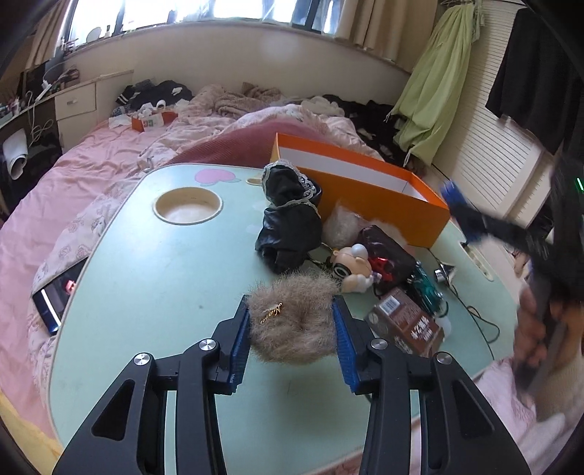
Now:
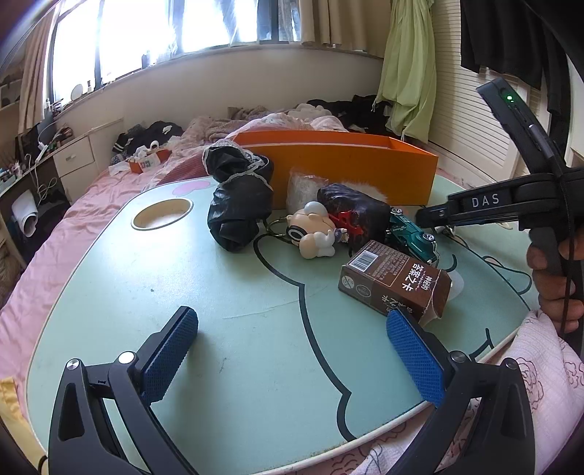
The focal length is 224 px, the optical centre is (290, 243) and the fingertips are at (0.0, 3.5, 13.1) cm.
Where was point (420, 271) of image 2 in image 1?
[425, 323]
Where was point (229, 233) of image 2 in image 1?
[284, 261]
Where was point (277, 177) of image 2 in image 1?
[323, 205]
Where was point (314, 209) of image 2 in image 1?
[360, 253]
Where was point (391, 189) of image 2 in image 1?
[409, 231]
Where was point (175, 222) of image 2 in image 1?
[206, 222]
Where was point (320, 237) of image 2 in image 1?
[362, 280]
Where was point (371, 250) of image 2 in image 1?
[395, 297]
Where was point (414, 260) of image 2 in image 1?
[423, 313]
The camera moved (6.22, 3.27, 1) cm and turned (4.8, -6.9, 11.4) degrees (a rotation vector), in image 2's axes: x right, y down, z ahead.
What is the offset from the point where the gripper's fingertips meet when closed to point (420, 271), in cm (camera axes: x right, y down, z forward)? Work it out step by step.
Same point in image 1: (425, 323)
Lens distortion: too large to triangulate
Estimated depth ≈ 11.8 cm
Right of the camera ≈ 7.9 cm
Down from the camera ≈ 1.7 cm
From the fingertips = (right, down, depth) − fingertips = (7.9, 1.7, 11.8) − (0.0, 3.5, 13.1) = (7.9, -1.8, -1.3) cm
Would the fingertips close on that exact spot? no
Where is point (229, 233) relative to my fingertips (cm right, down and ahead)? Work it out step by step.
Same point in image 1: (284, 261)
Lens distortion: small
Without the rotation = (284, 261) rotated by (-4.8, 6.9, -11.4) degrees = (317, 278)
Parallax in x = 317 − 229 = 88 px
Pixels from centre = 317 − 290 = 27 px
Depth = (focal length × move right − pixels from centre × move ahead) ÷ parallax = (224 × 6.22 − 27 × 1) ÷ 88 = (1393.28 − 27) ÷ 88 = 1366.28 ÷ 88 = 15.5 cm
Right of the camera = (x − centre x) × depth ÷ focal length = (229 − 290) × 15.5 ÷ 224 = -4.2 cm
Down from the camera = (y − centre y) × depth ÷ focal length = (233 − 243) × 15.5 ÷ 224 = -0.7 cm
From the fingertips = (right, down, depth) − fingertips = (-4.2, -0.7, 15.5) − (0.0, 3.5, 13.1) = (-4.2, -4.2, 2.4) cm
Would the fingertips close on that exact spot? no
